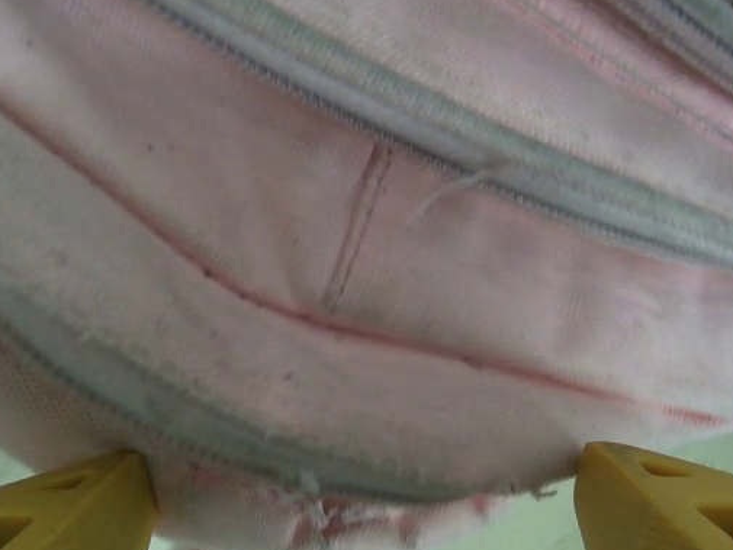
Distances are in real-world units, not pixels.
the spot at <633, 501> to the spot at <63, 106> straight line: 99 mm
lens-to-spot at <176, 523> distance: 95 mm
the spot at <63, 106> z distance from camera: 84 mm
range to the spot at <267, 112>: 98 mm
camera range to the spot at <238, 405>: 87 mm
